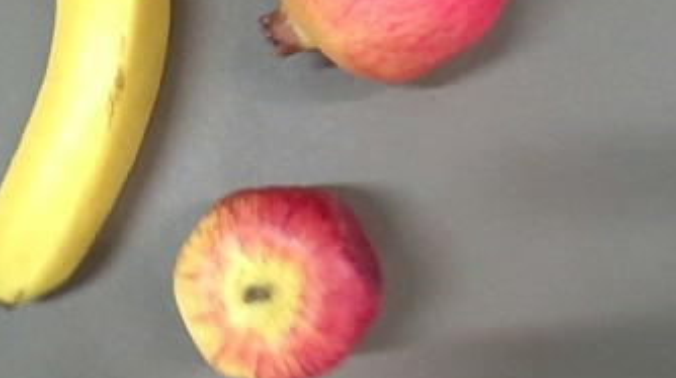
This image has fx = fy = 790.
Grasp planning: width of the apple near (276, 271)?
2.6 inches.
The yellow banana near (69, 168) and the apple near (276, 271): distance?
3.6 inches.
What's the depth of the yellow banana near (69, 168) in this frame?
11.1 inches.
